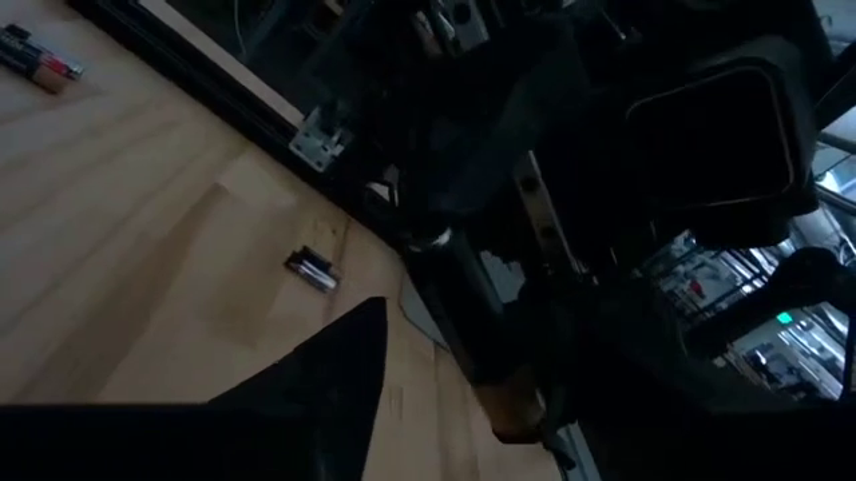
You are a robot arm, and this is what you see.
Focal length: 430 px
Which way in the onboard image, up or down, gets the tool pointing at the dark battery at pixel (24, 55)?
Answer:
Needs to go up.
How much farther forward along the gripper's axis is the dark battery at pixel (24, 55) than the fingertips? I need it in inches. A rough figure will do.
Answer:
10 inches in the pointing direction.
How far laterally do the gripper fingers have to travel to be aligned with the dark battery at pixel (24, 55)? I need it in inches. A rough figure will do.
Answer:
For the dark battery at pixel (24, 55): 12 inches left.
